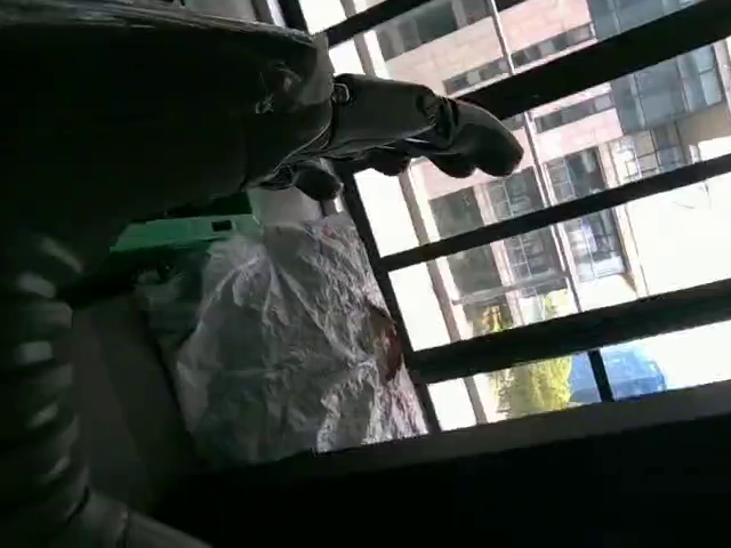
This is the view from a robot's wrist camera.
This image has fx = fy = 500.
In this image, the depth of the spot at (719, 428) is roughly 21.3 cm.
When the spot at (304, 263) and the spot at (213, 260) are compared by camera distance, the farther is the spot at (304, 263).
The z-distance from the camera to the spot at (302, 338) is 46.8 cm.
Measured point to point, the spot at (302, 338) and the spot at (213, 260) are 10.9 cm apart.
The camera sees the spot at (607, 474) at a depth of 23.2 cm.
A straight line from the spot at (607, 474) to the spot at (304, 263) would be 35.6 cm long.
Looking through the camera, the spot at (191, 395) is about 38.9 cm away.
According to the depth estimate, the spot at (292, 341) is 45.8 cm from the camera.
